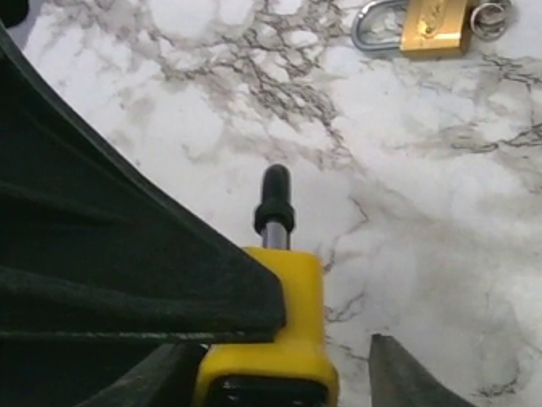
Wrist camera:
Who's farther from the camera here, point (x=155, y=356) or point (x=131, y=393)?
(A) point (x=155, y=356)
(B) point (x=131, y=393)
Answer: (A)
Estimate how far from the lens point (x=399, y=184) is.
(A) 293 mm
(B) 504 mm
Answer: (A)
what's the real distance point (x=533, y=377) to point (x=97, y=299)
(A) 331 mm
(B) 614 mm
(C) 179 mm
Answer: (C)
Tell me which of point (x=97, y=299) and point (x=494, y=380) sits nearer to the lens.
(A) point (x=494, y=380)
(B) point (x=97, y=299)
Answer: (B)
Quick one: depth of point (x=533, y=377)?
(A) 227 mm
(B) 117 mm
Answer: (A)
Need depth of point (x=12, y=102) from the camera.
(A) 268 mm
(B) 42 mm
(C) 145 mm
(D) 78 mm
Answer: (C)
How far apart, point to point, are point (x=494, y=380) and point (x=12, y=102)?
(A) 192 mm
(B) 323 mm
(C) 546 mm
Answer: (A)
